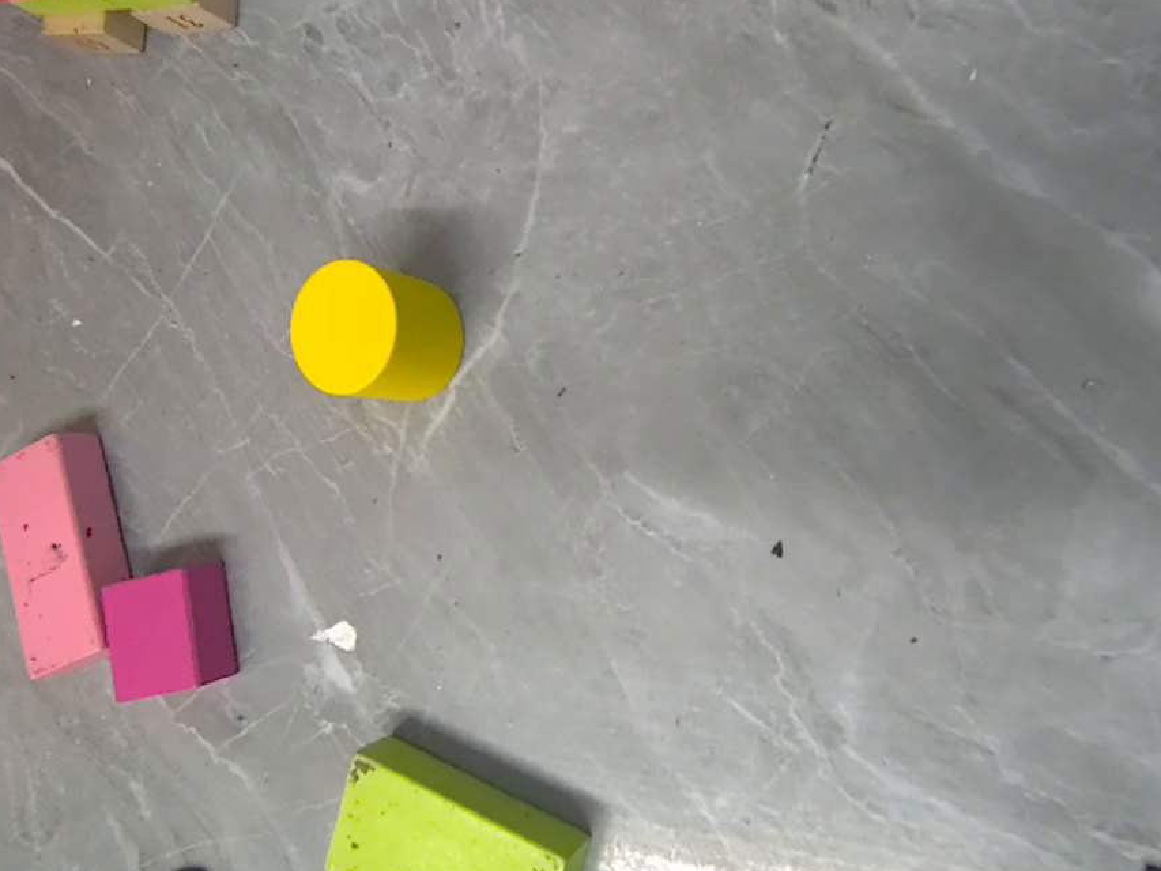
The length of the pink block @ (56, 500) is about 60 mm.
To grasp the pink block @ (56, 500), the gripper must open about 32 mm.
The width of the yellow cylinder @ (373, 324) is 28 mm.
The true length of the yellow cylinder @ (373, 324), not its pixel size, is 40 mm.
